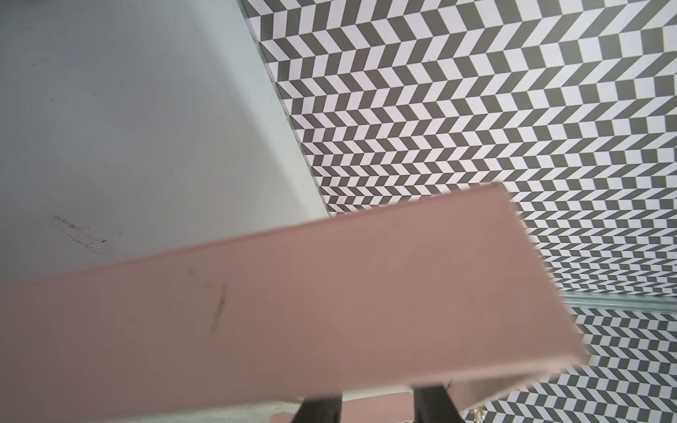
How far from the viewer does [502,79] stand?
0.323 meters

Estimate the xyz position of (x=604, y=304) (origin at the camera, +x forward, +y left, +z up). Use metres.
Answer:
(0.591, -0.694, -0.226)

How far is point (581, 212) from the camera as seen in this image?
1.422ft

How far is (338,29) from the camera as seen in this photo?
330mm

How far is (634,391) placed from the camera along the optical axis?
491mm

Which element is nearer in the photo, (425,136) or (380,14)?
(380,14)

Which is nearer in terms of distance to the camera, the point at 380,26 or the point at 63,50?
the point at 63,50

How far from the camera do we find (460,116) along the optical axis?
1.208 ft

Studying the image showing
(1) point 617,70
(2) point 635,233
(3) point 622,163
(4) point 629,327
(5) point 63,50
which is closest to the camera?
(5) point 63,50

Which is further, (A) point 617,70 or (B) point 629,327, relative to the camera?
(B) point 629,327

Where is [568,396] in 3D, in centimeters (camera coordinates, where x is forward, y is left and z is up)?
(52.3, -53.5, -40.5)

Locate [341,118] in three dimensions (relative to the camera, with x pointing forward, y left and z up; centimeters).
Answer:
(41.2, -0.8, 14.0)

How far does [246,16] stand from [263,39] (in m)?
0.029

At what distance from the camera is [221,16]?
319 millimetres

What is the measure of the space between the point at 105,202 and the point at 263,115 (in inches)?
9.83

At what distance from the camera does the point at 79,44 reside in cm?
19.4

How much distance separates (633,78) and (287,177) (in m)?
0.494

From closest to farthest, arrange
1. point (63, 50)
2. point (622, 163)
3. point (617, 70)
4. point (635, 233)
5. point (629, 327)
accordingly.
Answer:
point (63, 50), point (617, 70), point (622, 163), point (635, 233), point (629, 327)

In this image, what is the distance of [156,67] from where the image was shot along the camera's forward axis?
0.246 m

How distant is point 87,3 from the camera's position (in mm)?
199

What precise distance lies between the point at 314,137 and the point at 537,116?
34.1 cm

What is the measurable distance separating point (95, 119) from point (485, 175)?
0.495 metres

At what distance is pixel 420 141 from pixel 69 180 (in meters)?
0.401
